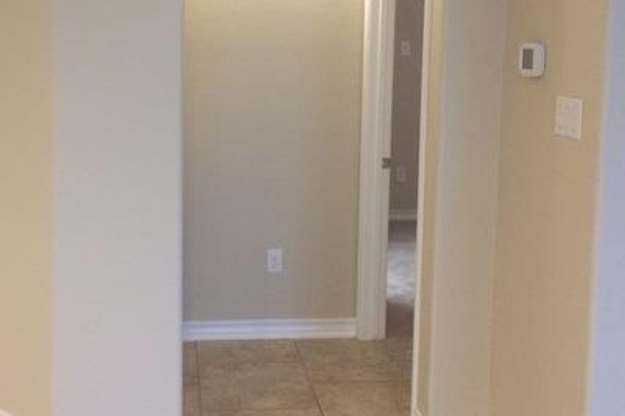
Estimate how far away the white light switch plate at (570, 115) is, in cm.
232.6
